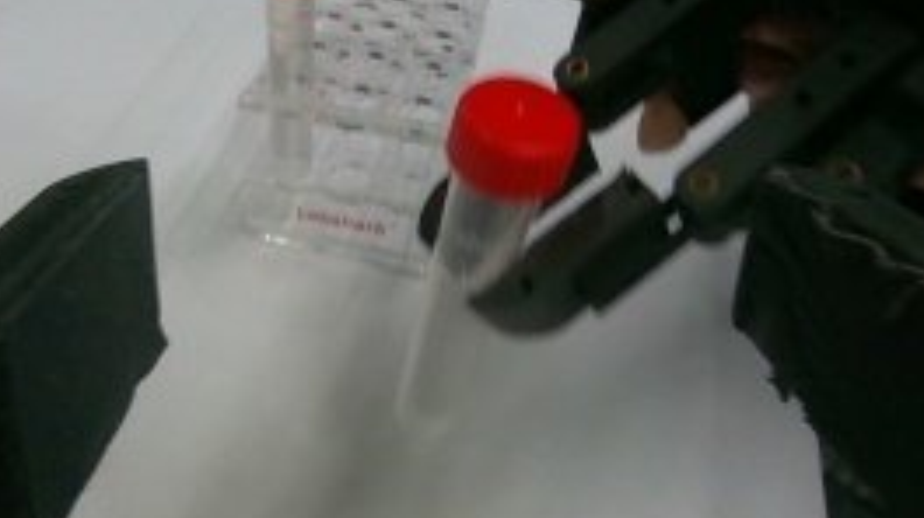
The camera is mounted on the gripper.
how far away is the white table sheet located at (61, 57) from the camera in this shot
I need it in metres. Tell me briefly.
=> 0.404 m from the camera.
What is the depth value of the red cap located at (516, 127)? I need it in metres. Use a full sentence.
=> The camera is 0.124 m from the red cap located at (516, 127).
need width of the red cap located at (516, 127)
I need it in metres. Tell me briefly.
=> That'd be about 0.021 m.
